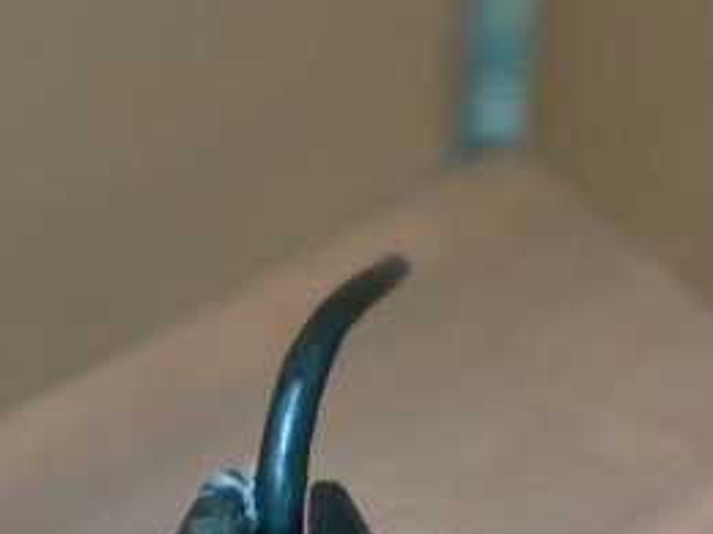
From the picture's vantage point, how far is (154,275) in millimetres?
744

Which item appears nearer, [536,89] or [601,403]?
[601,403]

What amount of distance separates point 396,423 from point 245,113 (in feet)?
0.89

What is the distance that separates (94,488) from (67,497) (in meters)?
0.02

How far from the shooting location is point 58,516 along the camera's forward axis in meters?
0.69

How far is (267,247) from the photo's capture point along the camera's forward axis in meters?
0.81

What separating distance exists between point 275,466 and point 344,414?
641 mm

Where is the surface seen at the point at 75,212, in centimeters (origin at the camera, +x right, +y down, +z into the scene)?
(-21.1, -4.1, 65.4)

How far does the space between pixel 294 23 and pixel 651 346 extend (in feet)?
1.27

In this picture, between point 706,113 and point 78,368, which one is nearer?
point 706,113

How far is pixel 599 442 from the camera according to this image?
27.30 inches

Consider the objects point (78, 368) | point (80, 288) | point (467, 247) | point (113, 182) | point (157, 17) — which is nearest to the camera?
point (157, 17)

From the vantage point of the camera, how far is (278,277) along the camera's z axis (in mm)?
821

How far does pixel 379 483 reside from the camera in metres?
0.69

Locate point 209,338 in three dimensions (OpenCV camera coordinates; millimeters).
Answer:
(-130, 62, 786)

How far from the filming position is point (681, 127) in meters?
0.71

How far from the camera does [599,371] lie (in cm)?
73.4

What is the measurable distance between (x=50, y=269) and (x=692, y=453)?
19.71 inches

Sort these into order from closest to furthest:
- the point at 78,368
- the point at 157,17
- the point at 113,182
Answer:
the point at 157,17, the point at 113,182, the point at 78,368

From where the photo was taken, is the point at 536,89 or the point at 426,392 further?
the point at 536,89

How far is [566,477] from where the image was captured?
678mm

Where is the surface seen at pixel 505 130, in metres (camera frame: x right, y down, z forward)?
(0.149, -0.140, 0.902)

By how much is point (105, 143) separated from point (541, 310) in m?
0.39
